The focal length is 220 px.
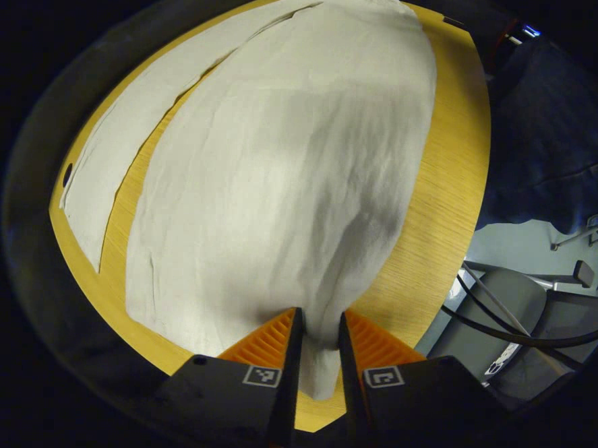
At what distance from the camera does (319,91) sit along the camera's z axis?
0.466ft

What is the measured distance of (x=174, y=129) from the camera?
15.8cm

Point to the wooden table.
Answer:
(452, 166)

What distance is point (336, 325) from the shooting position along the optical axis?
12.1cm

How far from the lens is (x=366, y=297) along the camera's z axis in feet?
0.408

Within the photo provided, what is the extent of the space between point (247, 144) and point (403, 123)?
0.383 feet

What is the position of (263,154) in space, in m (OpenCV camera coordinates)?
(-0.025, -0.054, 0.141)

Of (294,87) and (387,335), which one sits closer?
(387,335)

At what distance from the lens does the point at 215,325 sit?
13.3 centimetres

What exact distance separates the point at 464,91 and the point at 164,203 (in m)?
0.300

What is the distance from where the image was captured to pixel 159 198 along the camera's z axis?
0.151 m

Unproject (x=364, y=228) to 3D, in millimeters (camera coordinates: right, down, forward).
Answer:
(40, 3, 127)

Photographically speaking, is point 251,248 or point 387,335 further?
point 251,248

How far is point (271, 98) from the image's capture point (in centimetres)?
14.7

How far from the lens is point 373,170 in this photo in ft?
0.422

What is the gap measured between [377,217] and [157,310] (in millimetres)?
192

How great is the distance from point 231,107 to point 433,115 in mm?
167
